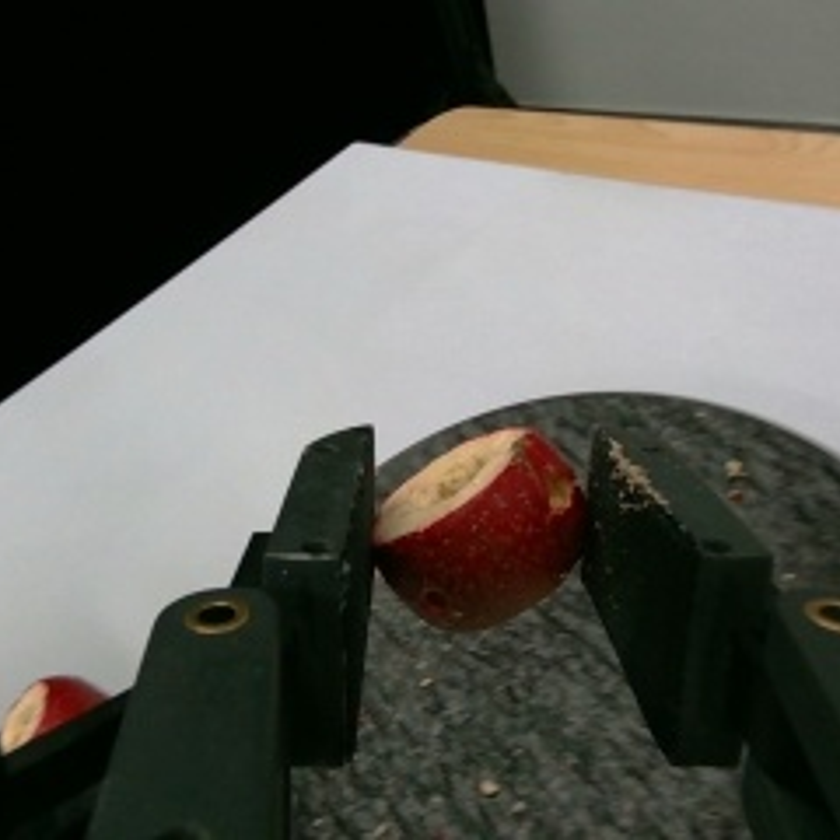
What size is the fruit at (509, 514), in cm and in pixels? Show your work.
Actual size ≈ 2.7 cm
Opposite edges: (397, 590), (571, 473)
Size in the image = √((571 − 397)² + (590 − 473)²) = 210 px
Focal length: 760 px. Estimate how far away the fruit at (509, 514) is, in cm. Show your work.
Distance = focal length × actual size / size in the image = 760 × 2.7 / 210 = 9.8 cm
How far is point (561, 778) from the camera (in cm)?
20.2
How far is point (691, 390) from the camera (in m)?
0.295
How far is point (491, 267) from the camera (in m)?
0.403
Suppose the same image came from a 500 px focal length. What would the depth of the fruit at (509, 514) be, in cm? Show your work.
Distance = focal length × actual size / size in the image = 500 × 2.7 / 210 = 6.4 cm
